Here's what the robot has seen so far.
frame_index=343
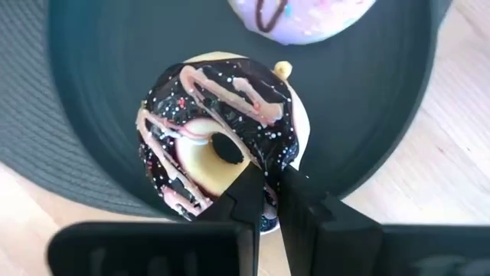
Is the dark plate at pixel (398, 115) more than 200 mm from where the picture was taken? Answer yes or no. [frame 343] no
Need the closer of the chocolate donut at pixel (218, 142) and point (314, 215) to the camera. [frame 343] point (314, 215)
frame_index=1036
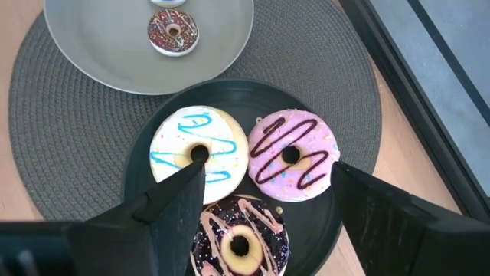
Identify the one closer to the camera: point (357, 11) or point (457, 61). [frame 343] point (357, 11)
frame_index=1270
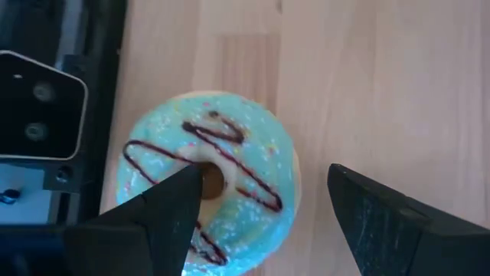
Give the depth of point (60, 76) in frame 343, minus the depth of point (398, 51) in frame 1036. -141 mm
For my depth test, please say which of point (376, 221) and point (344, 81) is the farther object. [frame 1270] point (344, 81)
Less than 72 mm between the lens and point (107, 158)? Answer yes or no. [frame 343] no
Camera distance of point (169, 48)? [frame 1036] 240 mm
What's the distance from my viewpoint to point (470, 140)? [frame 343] 141 mm
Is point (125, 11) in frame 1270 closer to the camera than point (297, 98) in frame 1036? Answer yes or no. yes
